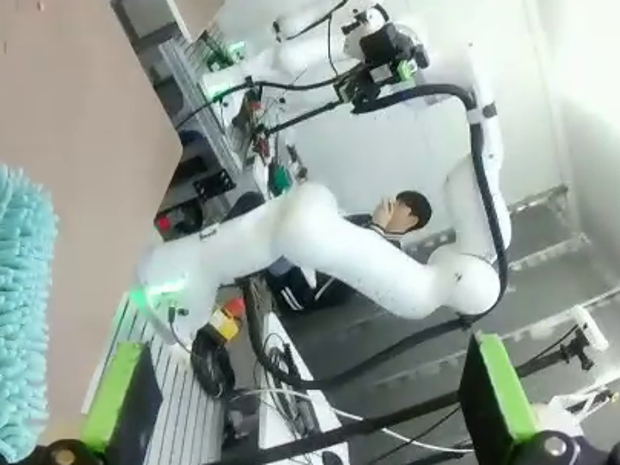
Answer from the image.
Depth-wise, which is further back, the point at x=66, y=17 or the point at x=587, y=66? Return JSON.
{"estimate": "point at x=587, y=66"}
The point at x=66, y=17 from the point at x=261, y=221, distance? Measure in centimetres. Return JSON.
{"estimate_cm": 50.1}
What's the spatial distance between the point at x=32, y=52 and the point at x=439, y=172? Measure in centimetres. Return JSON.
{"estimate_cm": 370.8}
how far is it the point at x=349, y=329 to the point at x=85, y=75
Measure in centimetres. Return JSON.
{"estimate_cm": 326.5}
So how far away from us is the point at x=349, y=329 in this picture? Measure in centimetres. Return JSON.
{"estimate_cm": 385.9}
